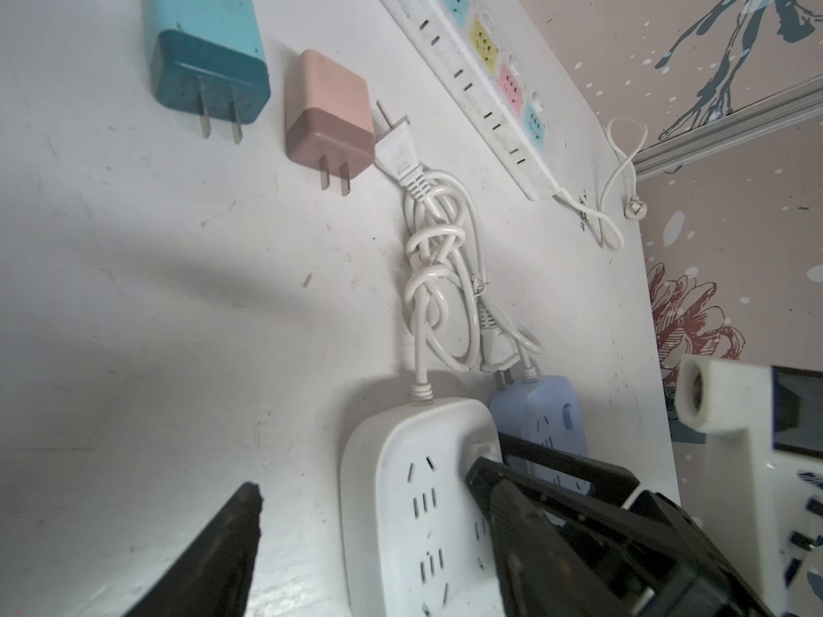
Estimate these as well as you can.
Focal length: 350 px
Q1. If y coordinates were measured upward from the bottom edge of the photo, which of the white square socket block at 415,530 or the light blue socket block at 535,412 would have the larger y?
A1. the light blue socket block

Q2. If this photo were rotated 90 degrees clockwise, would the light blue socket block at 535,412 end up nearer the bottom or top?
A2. bottom

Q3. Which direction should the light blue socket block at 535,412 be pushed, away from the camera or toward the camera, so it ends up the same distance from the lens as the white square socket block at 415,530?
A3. toward the camera

